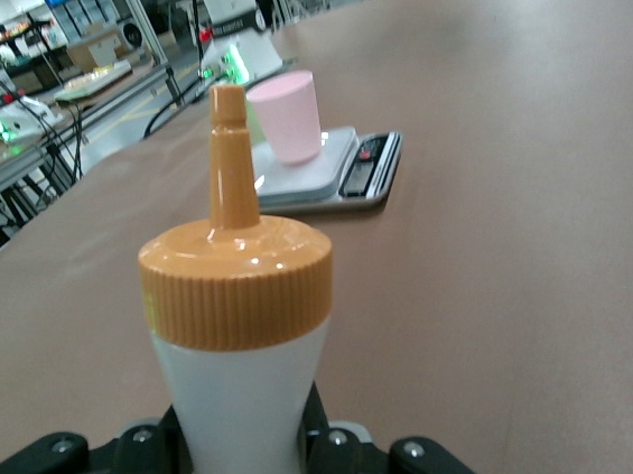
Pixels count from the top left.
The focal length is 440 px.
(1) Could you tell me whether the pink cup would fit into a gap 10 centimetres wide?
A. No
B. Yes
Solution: B
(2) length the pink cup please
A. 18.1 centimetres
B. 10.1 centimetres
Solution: B
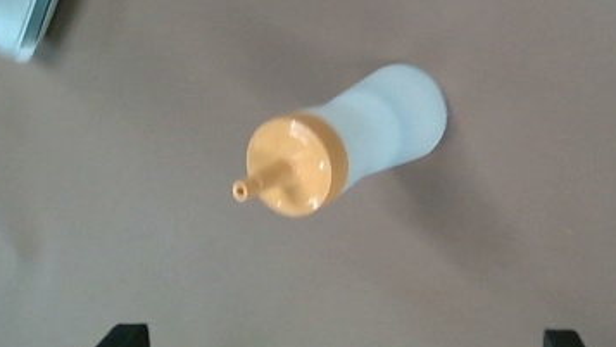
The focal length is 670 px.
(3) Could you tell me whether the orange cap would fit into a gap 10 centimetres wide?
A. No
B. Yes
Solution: B
